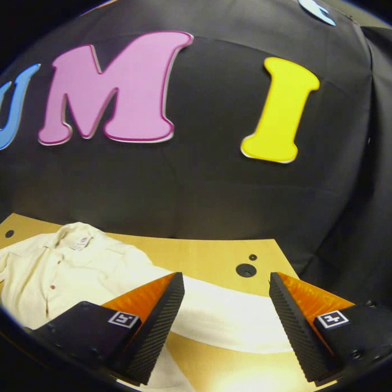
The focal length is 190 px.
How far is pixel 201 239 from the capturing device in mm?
546

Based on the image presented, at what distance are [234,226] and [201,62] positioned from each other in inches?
19.58

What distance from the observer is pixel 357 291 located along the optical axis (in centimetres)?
37.4

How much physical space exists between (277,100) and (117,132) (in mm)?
371

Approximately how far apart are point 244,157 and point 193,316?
1.362 feet

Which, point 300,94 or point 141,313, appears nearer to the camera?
point 141,313

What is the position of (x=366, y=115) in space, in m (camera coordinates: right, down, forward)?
(0.571, -0.334, 0.351)

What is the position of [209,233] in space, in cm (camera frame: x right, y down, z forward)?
(4.0, 12.7, 53.4)

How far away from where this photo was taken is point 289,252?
61.0 centimetres

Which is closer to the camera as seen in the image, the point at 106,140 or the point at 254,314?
the point at 254,314

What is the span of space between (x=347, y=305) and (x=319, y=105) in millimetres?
520

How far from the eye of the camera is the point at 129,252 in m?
0.42

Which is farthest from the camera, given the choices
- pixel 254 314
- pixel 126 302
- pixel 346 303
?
pixel 254 314

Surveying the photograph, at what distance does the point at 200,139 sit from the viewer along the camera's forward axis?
0.38 m

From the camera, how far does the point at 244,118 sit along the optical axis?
0.36 meters

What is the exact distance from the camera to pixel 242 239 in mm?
559

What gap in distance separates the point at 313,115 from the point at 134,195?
0.53 m

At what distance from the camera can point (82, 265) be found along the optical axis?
36.1 cm

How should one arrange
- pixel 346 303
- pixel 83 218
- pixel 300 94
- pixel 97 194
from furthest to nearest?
1. pixel 83 218
2. pixel 97 194
3. pixel 300 94
4. pixel 346 303

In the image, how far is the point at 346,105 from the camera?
0.34 m

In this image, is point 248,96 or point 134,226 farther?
point 134,226

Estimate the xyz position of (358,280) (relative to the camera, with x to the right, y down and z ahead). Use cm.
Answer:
(57.2, 35.7, 38.5)

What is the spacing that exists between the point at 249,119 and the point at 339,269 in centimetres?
67.1
